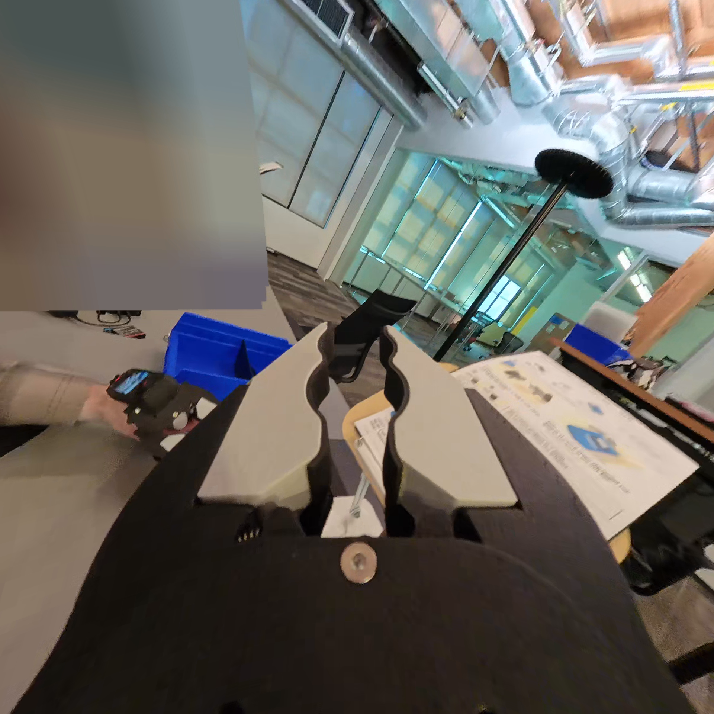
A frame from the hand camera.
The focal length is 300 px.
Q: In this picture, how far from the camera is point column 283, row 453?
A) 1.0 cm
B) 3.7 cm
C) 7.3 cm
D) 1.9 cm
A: C
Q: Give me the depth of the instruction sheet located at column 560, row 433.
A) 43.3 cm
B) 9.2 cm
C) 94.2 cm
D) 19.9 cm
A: A
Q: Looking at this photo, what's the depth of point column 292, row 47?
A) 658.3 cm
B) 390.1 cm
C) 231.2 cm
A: B
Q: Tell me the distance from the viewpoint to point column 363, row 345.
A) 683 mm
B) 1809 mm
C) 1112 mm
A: B
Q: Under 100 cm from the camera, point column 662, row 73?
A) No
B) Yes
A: A
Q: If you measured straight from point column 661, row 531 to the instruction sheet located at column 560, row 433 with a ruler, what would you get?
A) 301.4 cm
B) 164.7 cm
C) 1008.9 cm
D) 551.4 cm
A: B
